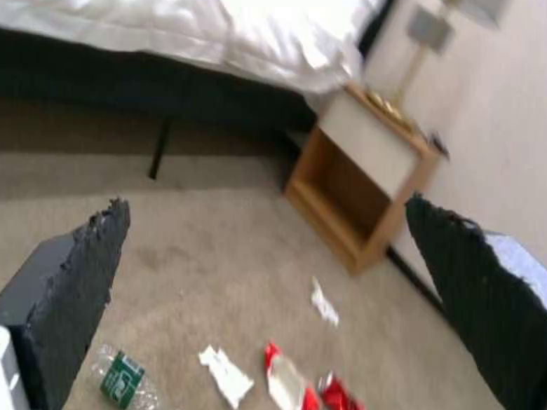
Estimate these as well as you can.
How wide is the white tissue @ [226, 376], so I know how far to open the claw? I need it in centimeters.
5.8 centimeters
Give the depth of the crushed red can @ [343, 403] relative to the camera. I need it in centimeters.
80.0 centimeters
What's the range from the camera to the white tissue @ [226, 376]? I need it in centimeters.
72.0 centimeters
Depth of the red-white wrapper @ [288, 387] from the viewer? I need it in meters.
0.756 meters
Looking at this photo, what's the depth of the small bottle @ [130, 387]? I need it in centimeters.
56.2 centimeters
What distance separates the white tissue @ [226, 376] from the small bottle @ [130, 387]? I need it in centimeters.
22.3 centimeters
